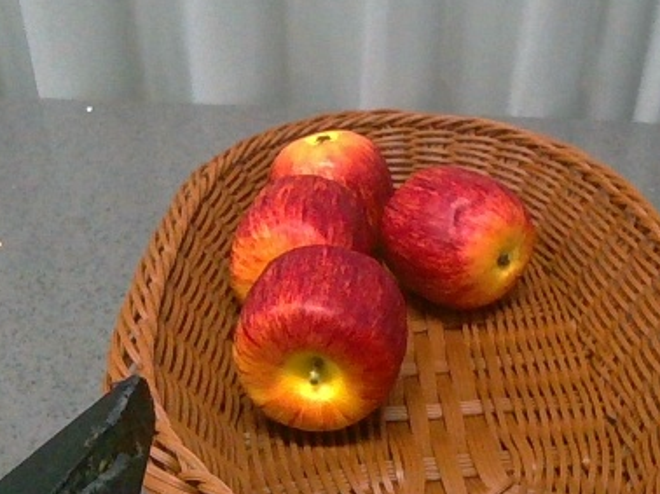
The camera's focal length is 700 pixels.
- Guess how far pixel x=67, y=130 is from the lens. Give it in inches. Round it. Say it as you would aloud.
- twenty-four inches
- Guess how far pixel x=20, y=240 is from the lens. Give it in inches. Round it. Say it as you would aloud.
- seventeen inches
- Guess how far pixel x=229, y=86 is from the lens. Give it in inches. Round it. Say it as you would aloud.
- twenty-six inches
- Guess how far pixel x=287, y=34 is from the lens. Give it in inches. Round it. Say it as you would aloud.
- twenty-six inches
